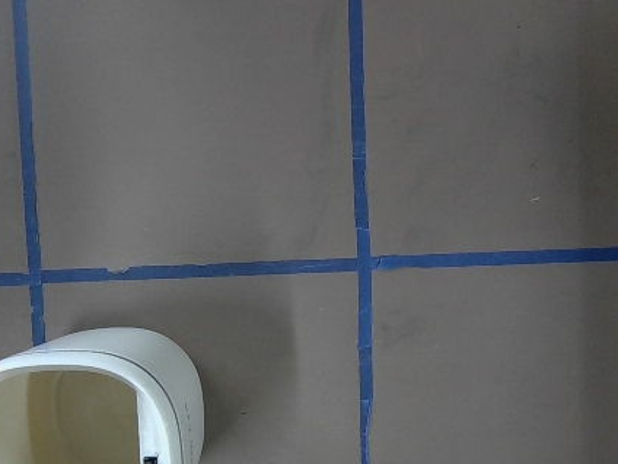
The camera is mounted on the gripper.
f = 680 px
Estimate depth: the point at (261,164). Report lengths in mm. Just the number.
488
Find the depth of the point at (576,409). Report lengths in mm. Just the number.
494
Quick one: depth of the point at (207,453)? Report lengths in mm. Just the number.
494
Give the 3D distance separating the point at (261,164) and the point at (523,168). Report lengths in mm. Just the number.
186
